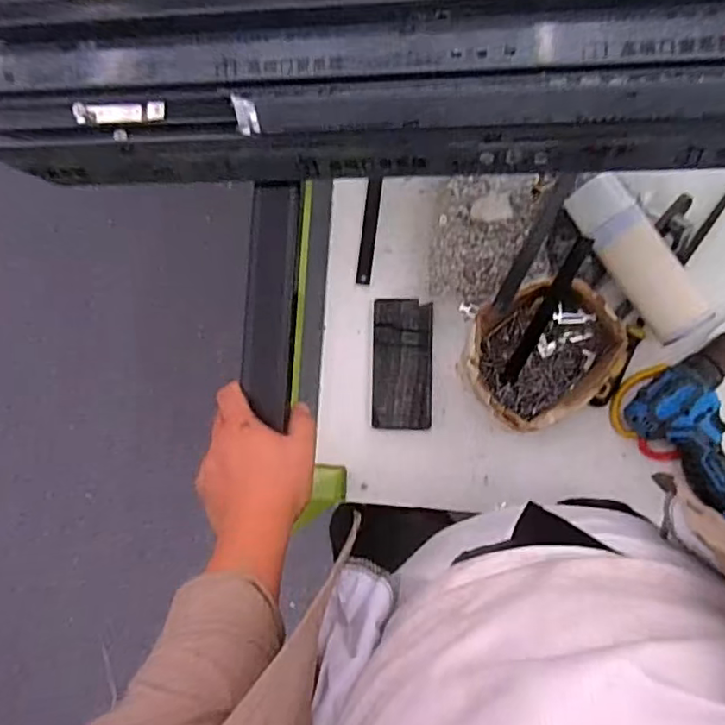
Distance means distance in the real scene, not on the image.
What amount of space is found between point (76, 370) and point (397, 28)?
157.8 centimetres

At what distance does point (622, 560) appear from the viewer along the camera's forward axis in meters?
0.37

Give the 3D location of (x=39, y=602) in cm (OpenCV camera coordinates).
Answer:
(-84.6, 63.4, 163.9)

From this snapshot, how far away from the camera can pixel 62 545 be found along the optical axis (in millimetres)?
1675

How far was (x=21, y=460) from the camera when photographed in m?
1.69

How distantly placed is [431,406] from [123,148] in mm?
445

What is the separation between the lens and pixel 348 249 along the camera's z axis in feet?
2.57

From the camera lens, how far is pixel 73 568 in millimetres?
1664

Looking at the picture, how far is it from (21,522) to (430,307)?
144.4 cm

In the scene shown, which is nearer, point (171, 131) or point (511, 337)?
point (171, 131)

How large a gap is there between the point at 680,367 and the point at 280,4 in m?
0.55

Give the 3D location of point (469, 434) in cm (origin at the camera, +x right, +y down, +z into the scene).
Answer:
(13.7, 9.1, 74.4)

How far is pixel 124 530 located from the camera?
1.71m

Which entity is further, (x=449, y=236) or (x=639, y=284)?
(x=449, y=236)

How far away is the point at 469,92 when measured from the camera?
43.7 centimetres

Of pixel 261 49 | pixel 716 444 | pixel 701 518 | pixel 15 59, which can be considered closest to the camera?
pixel 701 518

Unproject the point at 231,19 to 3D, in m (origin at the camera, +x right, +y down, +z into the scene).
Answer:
(-0.109, -0.292, 0.517)

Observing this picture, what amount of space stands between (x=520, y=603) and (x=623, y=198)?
0.48m

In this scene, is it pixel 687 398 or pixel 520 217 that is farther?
pixel 520 217

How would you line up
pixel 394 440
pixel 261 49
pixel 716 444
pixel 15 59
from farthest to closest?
pixel 394 440 > pixel 716 444 > pixel 15 59 > pixel 261 49

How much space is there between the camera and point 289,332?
1.791ft

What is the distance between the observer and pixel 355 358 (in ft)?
2.56

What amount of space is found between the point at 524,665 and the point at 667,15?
48.0 centimetres
